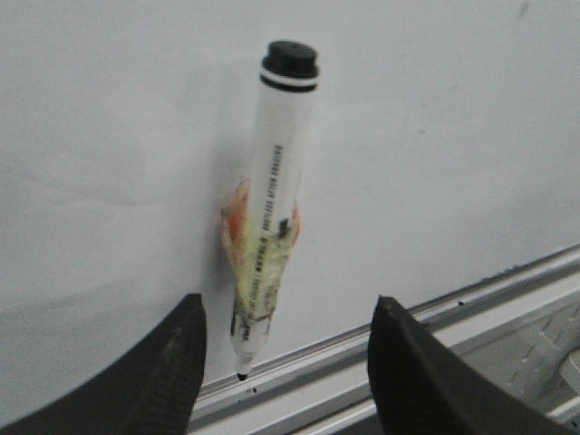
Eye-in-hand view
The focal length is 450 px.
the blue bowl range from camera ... blue bowl not visible
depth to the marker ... 13 centimetres
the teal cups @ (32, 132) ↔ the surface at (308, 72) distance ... can't see any teal cups
